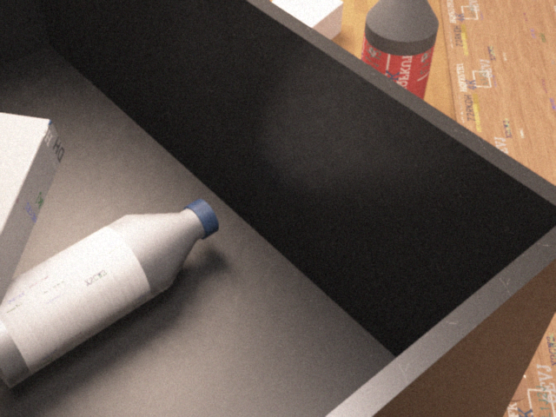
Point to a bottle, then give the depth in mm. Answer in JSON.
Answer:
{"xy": [94, 285], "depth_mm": 517}

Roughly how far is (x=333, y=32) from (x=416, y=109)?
1.443 ft

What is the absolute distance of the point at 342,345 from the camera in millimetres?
553

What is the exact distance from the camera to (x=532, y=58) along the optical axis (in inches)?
80.18

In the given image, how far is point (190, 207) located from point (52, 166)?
0.108 m

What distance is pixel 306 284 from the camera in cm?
59.1

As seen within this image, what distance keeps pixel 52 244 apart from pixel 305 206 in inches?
8.68

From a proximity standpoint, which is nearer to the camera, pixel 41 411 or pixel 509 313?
pixel 509 313

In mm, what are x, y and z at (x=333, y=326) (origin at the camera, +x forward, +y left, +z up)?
(565, -42, -89)

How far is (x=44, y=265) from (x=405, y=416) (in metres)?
0.305

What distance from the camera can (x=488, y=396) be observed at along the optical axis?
1.373 feet

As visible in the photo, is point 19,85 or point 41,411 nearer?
point 41,411

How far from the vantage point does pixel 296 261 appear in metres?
0.596

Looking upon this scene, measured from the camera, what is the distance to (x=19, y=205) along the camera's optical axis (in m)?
0.497

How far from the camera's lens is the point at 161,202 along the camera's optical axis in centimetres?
64.8

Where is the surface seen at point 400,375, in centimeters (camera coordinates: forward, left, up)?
(29.2, -4.8, -6.5)

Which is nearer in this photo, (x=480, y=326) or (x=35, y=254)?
(x=480, y=326)

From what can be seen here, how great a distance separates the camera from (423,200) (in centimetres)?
43.1
